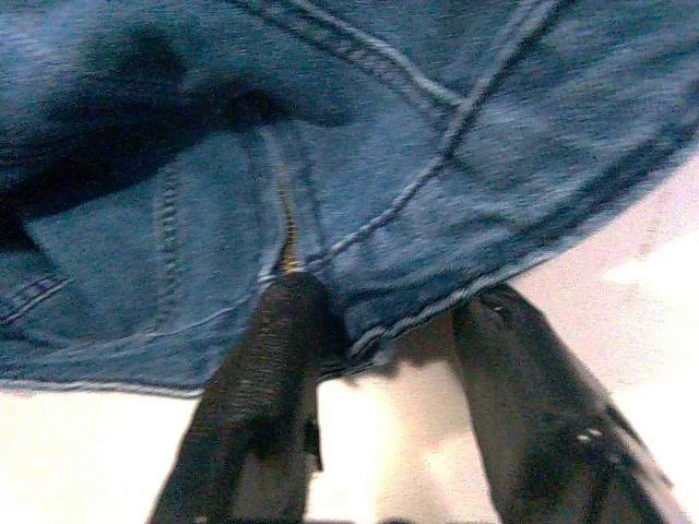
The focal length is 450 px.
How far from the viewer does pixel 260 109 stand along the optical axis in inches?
4.32

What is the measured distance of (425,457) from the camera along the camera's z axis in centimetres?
10.9

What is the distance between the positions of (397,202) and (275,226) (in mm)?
35

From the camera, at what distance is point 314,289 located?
0.087 meters

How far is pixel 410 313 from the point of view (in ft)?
0.303

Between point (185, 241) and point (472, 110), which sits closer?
point (472, 110)

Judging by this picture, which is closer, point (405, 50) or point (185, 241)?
point (405, 50)

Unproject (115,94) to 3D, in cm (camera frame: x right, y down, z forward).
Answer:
(-5.2, -3.8, 9.7)

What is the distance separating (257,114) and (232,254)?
0.039 meters

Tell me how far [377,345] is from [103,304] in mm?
86

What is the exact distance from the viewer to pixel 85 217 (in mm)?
129

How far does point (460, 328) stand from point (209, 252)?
7.6 centimetres

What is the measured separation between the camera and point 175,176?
0.402ft

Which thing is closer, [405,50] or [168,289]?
[405,50]

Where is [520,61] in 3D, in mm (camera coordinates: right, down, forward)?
(30, -37, 79)

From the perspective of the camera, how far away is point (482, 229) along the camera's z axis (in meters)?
0.088

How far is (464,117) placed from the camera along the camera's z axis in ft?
0.281

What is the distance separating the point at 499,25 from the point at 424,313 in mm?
55

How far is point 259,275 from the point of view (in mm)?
121

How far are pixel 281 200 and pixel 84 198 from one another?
0.198ft

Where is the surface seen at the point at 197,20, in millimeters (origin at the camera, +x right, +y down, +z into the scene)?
(-31, -50, 88)
